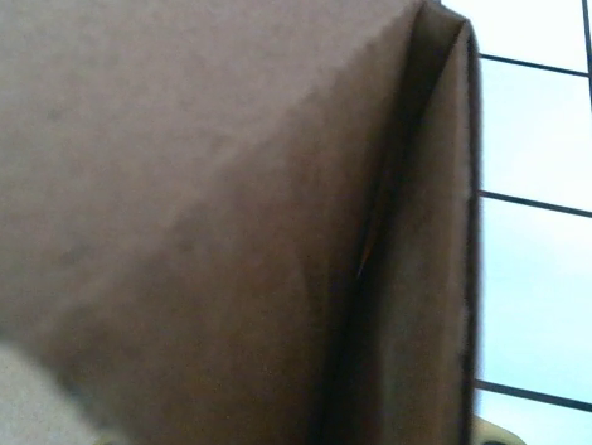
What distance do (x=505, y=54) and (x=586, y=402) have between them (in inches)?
8.13

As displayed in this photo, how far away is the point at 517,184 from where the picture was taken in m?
0.27

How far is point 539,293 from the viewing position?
0.25m

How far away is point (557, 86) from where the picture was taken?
304 millimetres

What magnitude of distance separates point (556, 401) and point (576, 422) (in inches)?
0.45

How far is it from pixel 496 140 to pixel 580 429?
152mm

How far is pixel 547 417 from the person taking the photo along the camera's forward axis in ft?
0.73

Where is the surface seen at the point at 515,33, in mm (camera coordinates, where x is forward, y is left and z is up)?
(321, -144, 124)

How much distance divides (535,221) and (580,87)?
10.3 cm

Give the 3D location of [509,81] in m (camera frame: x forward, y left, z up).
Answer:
(0.303, -0.132, 0.087)

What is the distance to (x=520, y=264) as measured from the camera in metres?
0.25

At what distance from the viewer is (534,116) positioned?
11.54 inches

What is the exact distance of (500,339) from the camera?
0.780ft

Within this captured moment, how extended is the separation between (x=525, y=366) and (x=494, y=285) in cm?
4.0

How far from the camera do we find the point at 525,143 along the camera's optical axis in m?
0.28

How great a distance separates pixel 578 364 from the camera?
0.769ft

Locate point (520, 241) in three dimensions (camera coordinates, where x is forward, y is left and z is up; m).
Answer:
(0.259, -0.117, -0.010)
